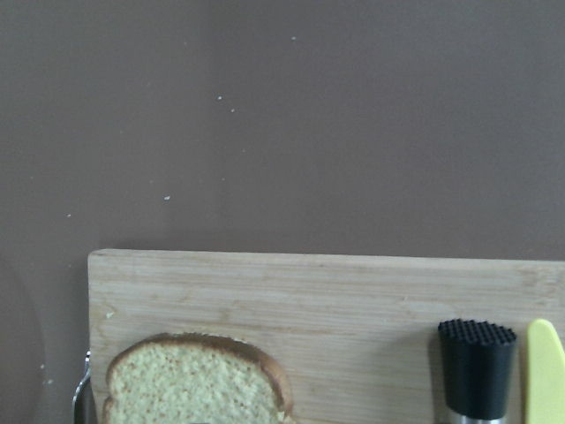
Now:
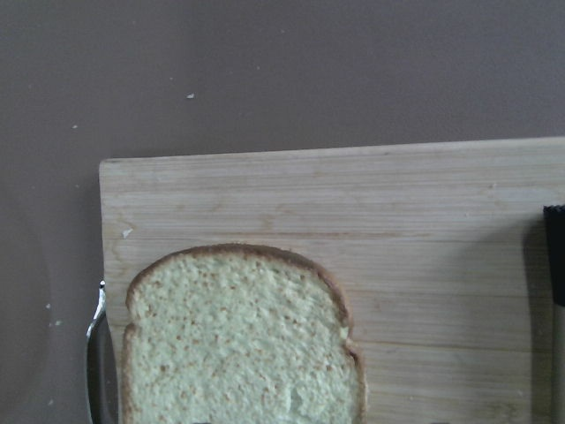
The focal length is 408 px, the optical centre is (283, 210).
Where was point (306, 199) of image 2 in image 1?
[257, 297]
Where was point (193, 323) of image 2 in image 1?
[161, 400]
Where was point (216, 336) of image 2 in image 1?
[179, 412]
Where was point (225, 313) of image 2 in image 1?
[186, 393]
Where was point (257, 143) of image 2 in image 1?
[221, 241]
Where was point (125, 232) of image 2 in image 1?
[108, 314]
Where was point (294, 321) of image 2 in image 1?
[241, 404]
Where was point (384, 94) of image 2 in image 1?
[325, 208]
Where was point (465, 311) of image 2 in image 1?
[382, 399]
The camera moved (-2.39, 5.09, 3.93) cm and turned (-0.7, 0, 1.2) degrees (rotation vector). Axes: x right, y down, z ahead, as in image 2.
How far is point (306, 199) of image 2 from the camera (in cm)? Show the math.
In image 1: (257, 297)
Lens distortion: small
Without the rotation = (257, 297) rotated by (0.7, 0, -1.2) degrees = (259, 292)
Parallax in y = 292 - 199 = 93 px
Pixels from centre = 292 - 210 = 82 px
Depth = (focal length * move down - pixels from centre * move ahead) / parallax = (408 * 5.09 - 82 * 3.93) / 93 = (2076.72 - 322.26) / 93 = 1754.46 / 93 = 18.9 cm
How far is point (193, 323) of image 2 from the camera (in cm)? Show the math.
In image 1: (161, 400)
Lens distortion: small
Without the rotation = (161, 400) rotated by (0.7, 0, -1.2) degrees = (166, 396)
Parallax in y = 396 - 323 = 73 px
Pixels from centre = 396 - 210 = 186 px
Depth = (focal length * move down - pixels from centre * move ahead) / parallax = (408 * 5.09 - 186 * 3.93) / 73 = (2076.72 - 730.98) / 73 = 1345.74 / 73 = 18.4 cm
